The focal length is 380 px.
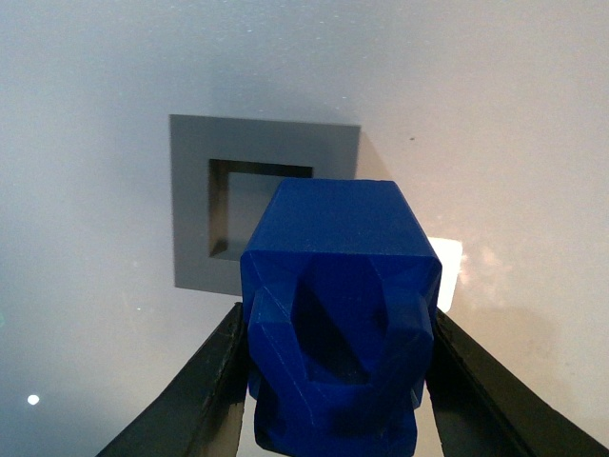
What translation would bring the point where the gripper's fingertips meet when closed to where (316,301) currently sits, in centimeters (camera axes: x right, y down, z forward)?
(-0.5, -0.8, -1.8)

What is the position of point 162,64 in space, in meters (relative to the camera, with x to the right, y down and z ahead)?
(-0.094, -0.111, 0.247)

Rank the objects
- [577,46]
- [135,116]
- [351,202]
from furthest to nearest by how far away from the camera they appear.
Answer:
1. [135,116]
2. [577,46]
3. [351,202]

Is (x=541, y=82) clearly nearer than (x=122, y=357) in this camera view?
Yes

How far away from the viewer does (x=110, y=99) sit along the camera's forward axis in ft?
0.845

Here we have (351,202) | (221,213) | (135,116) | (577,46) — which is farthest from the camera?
(135,116)

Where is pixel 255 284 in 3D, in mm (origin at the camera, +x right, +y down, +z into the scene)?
(-11, 11, 81)

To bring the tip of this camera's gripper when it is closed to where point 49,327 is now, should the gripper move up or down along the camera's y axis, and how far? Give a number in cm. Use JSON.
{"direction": "down", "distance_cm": 5.6}

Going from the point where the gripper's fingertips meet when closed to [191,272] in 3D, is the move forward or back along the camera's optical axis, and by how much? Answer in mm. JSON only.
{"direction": "forward", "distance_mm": 96}

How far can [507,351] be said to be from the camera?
0.873ft

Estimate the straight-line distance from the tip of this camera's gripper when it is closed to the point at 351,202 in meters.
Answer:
0.036

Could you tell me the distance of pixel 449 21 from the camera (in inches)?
8.64

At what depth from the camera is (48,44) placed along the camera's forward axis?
25.4cm

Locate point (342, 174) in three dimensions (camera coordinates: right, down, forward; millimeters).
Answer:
(17, -27, 172)

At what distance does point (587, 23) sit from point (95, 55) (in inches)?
11.85

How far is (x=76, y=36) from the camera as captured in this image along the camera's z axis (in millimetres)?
250

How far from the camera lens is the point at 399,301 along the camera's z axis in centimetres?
7.7

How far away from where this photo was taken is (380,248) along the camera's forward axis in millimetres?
84

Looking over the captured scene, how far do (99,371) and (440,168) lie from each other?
1.026 ft

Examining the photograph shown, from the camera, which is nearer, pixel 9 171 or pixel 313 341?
pixel 313 341

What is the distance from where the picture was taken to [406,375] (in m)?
0.074

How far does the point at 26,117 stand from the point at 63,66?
0.048 metres

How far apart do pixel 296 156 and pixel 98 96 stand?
17.3 centimetres

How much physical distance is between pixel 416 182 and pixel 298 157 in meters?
0.104

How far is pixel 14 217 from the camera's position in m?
0.289

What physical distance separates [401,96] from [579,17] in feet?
0.340
